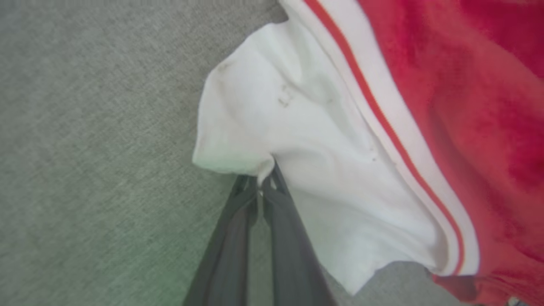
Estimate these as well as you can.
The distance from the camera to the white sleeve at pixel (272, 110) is 3.8 in.
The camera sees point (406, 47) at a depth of 3.9 in.
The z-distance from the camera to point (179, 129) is 3.6 in.
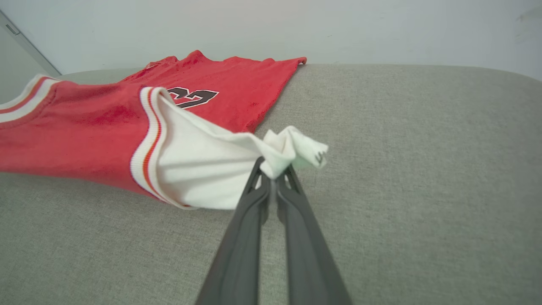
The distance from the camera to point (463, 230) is 6.1 in.
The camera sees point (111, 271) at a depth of 6.7 in.
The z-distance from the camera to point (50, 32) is 24.8 in.
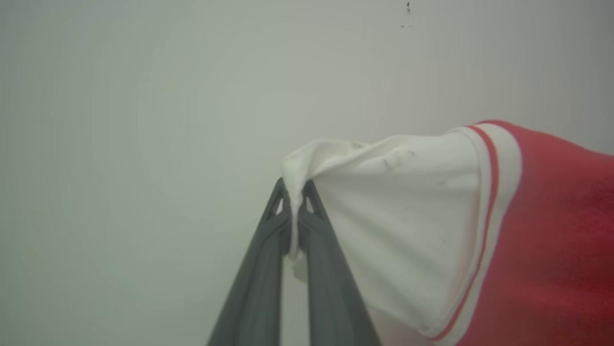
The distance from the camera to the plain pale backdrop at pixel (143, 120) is 9.5 in.
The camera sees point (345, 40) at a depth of 12.2 in.
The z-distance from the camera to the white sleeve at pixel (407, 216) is 5.5 in.
